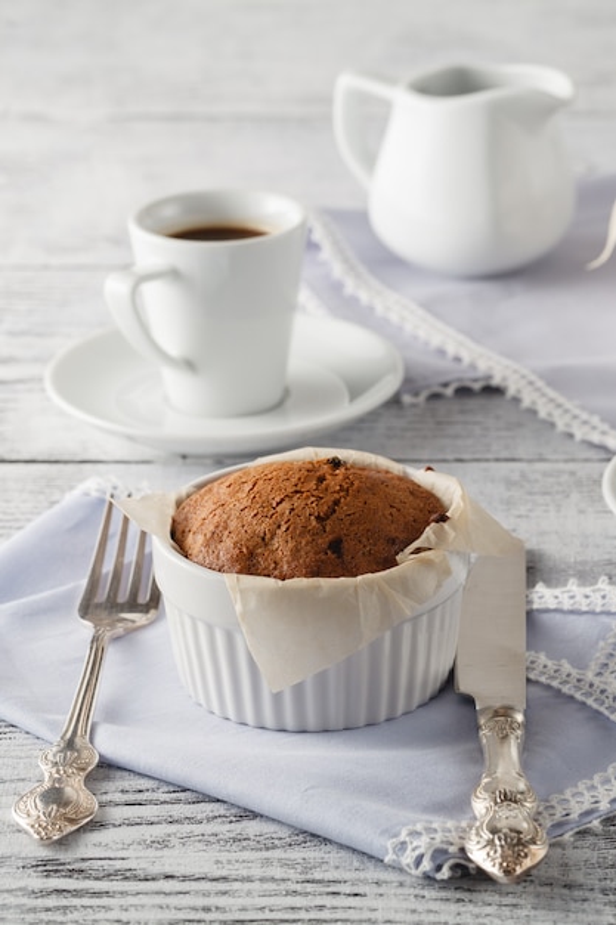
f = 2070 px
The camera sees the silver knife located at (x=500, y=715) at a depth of 610 mm.
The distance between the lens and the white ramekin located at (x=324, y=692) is 616 mm.
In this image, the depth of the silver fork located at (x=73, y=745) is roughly 608 mm.
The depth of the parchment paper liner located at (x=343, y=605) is 593 mm.
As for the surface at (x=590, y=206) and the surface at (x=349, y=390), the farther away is the surface at (x=590, y=206).
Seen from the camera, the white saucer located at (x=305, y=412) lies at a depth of 827 mm.
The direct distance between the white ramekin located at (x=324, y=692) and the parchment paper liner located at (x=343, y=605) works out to 36 mm.
